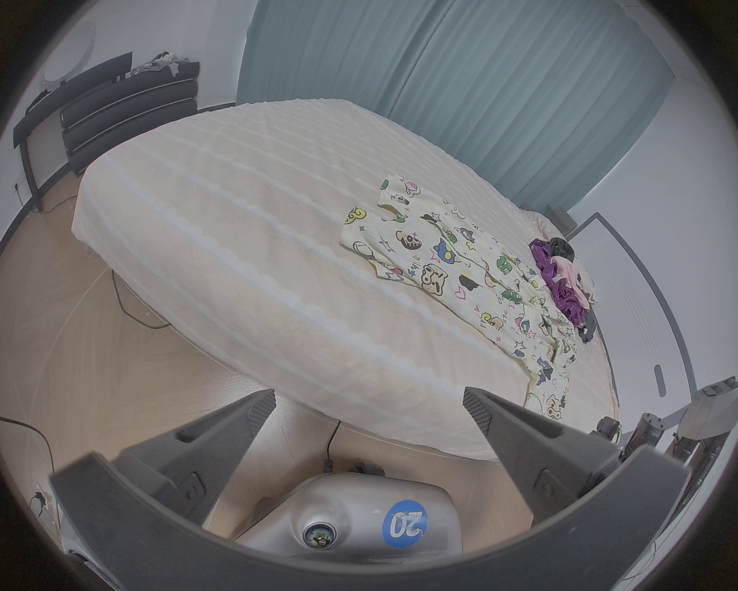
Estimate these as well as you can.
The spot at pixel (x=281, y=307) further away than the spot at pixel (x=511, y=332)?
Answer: no
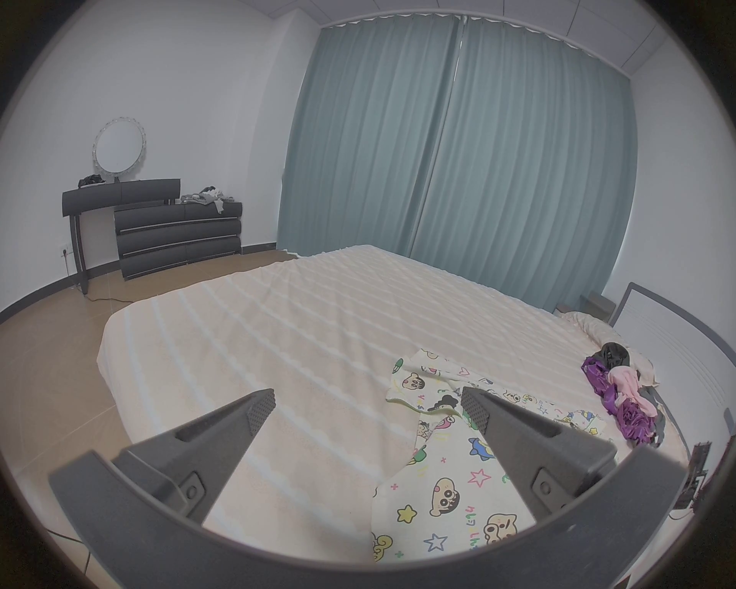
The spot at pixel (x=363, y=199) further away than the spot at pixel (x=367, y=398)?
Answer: yes
